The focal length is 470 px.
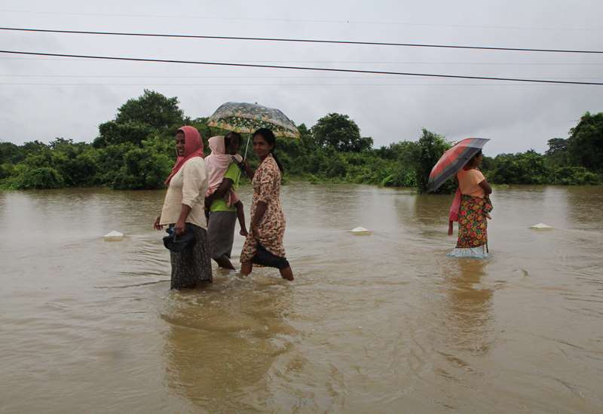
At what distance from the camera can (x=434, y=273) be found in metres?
5.77

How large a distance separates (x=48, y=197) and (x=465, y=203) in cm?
1845

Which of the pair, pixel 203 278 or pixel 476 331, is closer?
pixel 476 331

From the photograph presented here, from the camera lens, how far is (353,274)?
573 centimetres

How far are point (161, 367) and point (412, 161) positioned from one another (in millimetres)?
19230

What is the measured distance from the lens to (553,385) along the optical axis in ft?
8.98

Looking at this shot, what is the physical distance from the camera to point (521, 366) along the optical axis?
118 inches

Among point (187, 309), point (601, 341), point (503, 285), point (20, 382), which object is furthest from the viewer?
point (503, 285)

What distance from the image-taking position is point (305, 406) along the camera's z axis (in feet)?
8.29

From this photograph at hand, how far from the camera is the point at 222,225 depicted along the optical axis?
5539mm

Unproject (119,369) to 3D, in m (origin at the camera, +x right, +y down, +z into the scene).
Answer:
(-1.14, 1.02, 2.96)

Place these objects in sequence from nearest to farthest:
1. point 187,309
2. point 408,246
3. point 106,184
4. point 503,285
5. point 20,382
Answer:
point 20,382 < point 187,309 < point 503,285 < point 408,246 < point 106,184

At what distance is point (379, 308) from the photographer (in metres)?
4.28

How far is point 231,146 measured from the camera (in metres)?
5.57

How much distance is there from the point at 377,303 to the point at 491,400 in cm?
191

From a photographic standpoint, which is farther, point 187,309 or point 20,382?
point 187,309

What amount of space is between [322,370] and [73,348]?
1773mm

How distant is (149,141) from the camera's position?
2864cm

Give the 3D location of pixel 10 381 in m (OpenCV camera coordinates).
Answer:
(-1.71, 1.03, 2.79)

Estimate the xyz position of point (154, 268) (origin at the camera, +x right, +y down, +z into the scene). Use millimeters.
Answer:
(-1888, 792, 6074)

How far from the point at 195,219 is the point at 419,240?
16.0ft

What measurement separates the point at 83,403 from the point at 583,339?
338 centimetres

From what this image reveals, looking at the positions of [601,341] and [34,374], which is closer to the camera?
[34,374]
